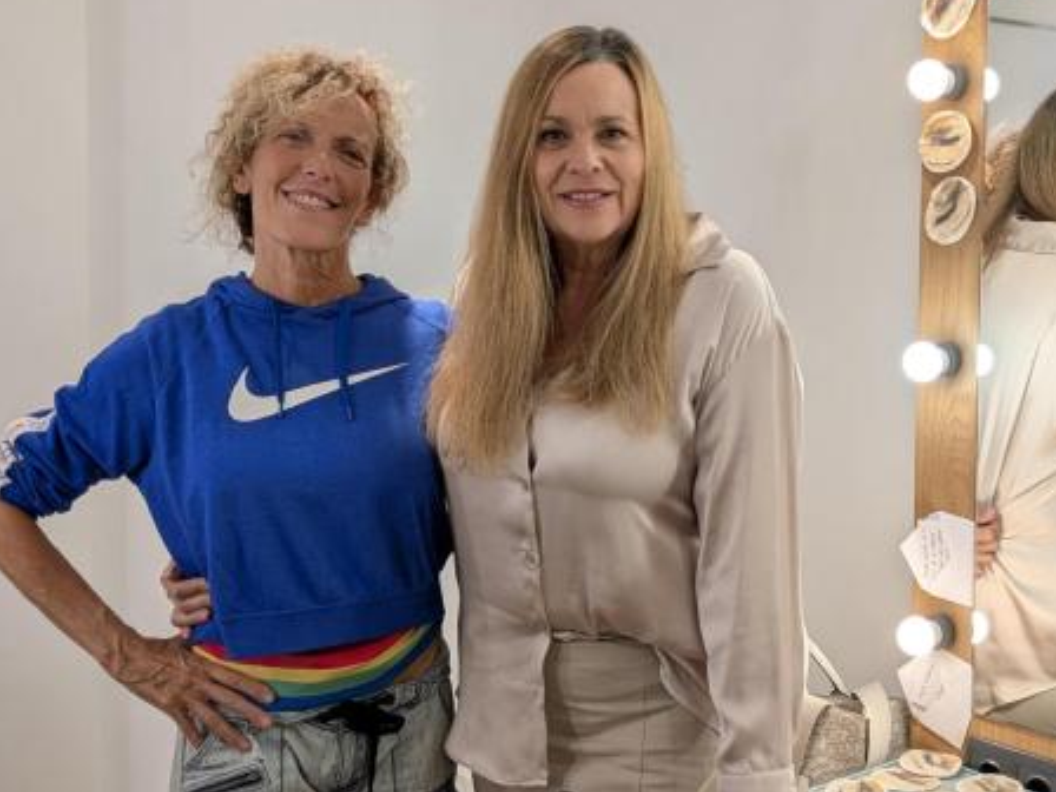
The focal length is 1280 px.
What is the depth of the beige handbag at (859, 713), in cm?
174.4
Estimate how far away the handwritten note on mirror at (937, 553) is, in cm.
173.3
